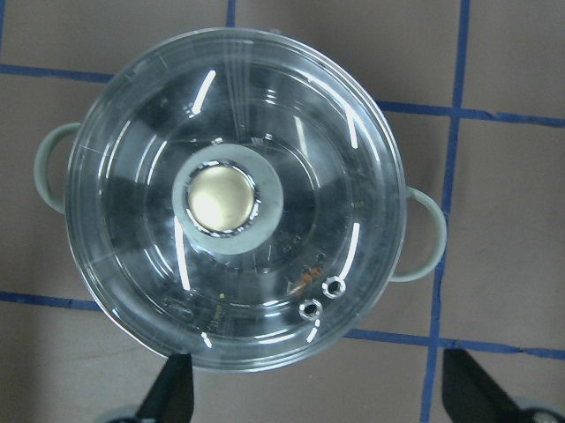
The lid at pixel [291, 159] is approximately 250 millimeters in width.
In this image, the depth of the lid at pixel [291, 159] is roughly 348 millimeters.
